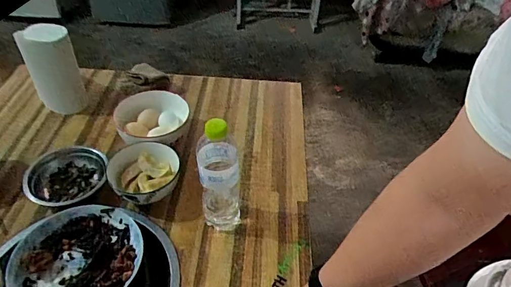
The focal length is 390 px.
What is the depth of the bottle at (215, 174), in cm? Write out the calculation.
Edges: (212, 118), (227, 231)
Real size ~ 18.7 cm
Size in pixels = sqrt((227 - 212)**2 + (231 - 118)**2) = 114 px
Distance = focal length * real size / size in pixels = 390 * 18.7 / 114 = 64.0 cm
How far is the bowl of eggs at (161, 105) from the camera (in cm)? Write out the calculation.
Edges: (113, 117), (189, 117)
Real size ~ 16.2 cm
Size in pixels = 189 - 113 = 76 px
Distance = focal length * real size / size in pixels = 390 * 16.2 / 76 = 83.1 cm
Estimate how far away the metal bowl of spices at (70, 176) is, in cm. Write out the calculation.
Edges: (22, 189), (107, 163)
Real size ~ 16.8 cm
Size in pixels = sqrt((107 - 22)**2 + (189 - 163)**2) = 89 px
Distance = focal length * real size / size in pixels = 390 * 16.8 / 89 = 73.6 cm
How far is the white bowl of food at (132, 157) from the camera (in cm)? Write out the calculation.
Edges: (106, 173), (179, 173)
Real size ~ 13.7 cm
Size in pixels = 179 - 106 = 73 px
Distance = focal length * real size / size in pixels = 390 * 13.7 / 73 = 73.2 cm
